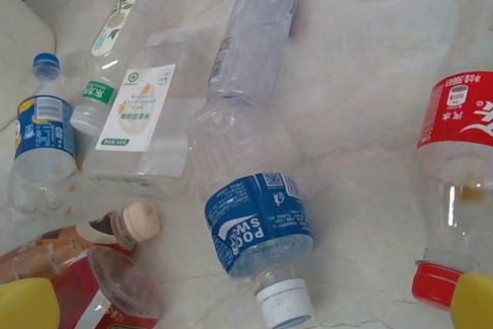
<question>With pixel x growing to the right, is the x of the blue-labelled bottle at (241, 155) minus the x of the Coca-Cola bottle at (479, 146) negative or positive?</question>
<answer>negative</answer>
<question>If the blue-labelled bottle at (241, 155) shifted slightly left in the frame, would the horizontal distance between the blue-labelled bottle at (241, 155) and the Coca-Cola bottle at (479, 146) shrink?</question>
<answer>no</answer>
